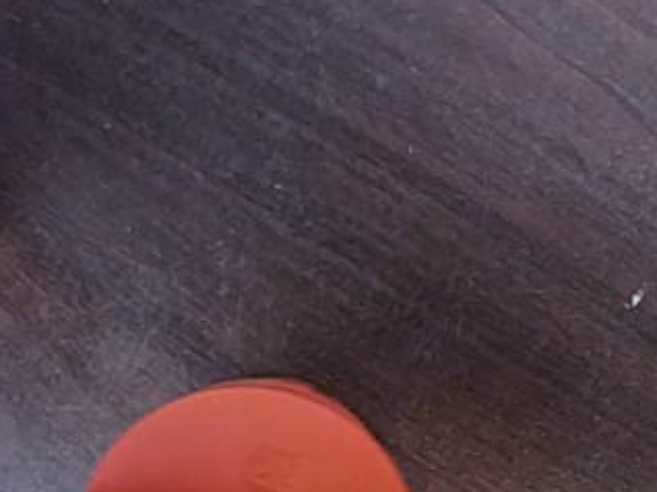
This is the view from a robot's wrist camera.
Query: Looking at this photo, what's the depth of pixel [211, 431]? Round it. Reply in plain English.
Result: It's 10 centimeters away.
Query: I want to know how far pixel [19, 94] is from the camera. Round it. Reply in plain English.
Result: Roughly 22 centimeters from the viewpoint.
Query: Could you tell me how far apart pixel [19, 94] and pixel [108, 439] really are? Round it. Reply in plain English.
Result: Approximately 12 centimeters.
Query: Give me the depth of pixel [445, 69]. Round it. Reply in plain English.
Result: The depth is 23 centimeters.
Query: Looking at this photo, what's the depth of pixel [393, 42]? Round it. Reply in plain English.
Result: Around 23 centimeters.
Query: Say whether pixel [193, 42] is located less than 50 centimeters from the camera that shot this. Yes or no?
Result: yes
